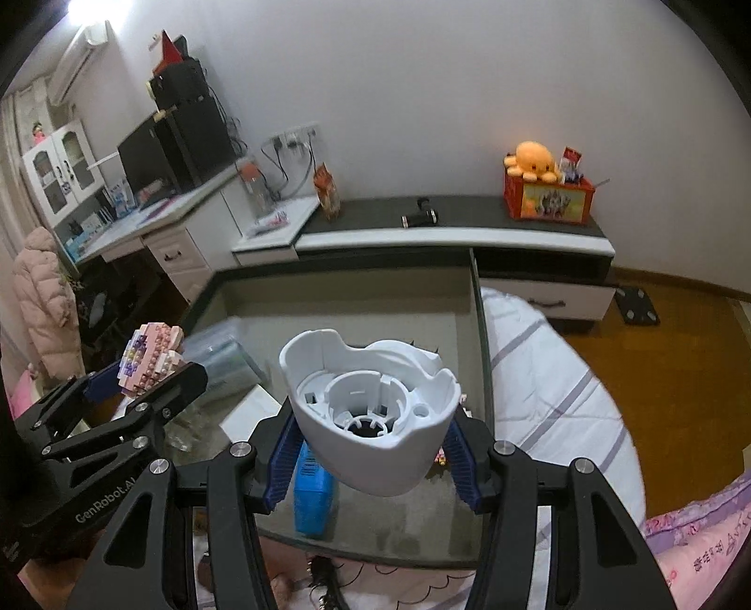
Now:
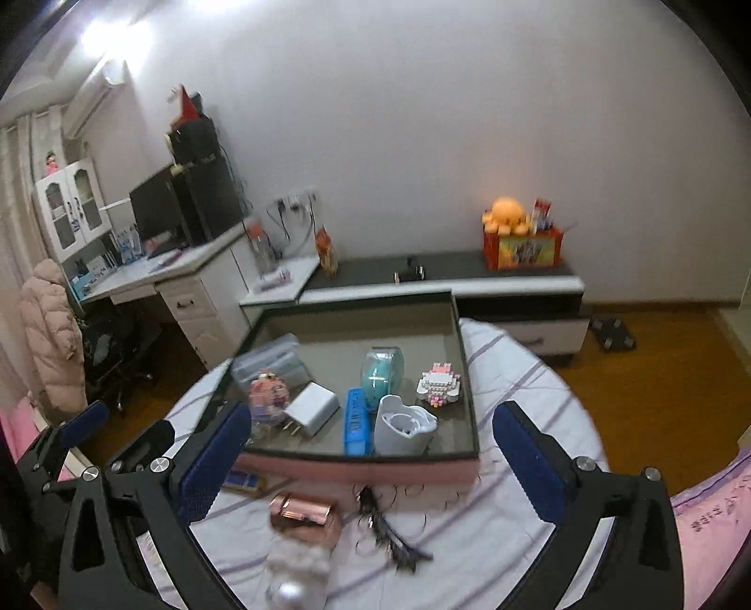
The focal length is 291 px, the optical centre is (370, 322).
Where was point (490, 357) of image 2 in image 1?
[522, 358]
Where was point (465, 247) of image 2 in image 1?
[484, 191]
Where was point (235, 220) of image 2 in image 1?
[227, 163]
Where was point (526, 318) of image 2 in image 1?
[549, 279]
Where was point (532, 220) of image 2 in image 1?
[561, 170]
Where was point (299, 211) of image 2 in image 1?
[297, 149]
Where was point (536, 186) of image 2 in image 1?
[564, 135]
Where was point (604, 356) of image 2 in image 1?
[625, 328]
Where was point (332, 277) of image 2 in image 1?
[333, 219]
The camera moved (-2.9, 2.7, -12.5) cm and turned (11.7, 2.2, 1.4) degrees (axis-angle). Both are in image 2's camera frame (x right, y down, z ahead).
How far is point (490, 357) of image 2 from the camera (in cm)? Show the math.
Match in image 1: (522, 358)
Lens distortion: too large to triangulate
Depth ≈ 33.3 cm
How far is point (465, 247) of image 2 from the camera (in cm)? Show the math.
Match in image 1: (484, 191)
Lens distortion: too large to triangulate
Depth ≈ 129.3 cm
